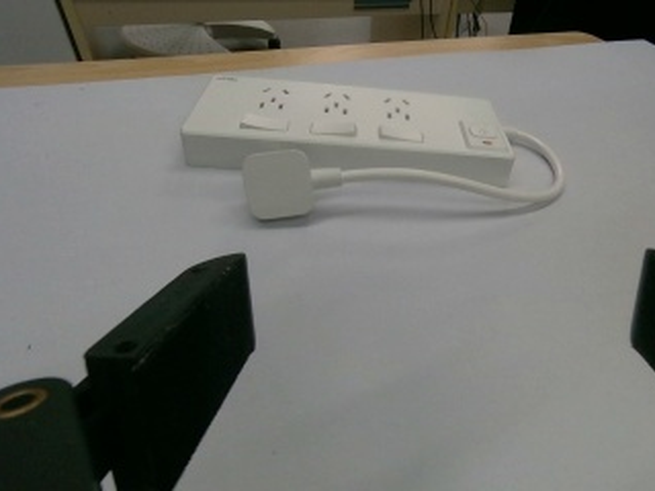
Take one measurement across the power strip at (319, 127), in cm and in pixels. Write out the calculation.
Real span ≈ 20.8 cm
Edges: (187, 119), (506, 140)
Span in the image = √((506 - 187)² + (140 - 119)²) = 320 px
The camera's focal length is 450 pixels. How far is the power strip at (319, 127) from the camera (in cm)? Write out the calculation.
Depth = focal length × real span / span in the image = 450 × 20.8 / 320 = 29.2 cm
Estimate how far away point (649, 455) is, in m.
0.180
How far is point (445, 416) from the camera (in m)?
0.182
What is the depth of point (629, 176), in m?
0.341
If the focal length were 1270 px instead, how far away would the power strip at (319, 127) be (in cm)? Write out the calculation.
Depth = focal length × real span / span in the image = 1270 × 20.8 / 320 = 82.5 cm
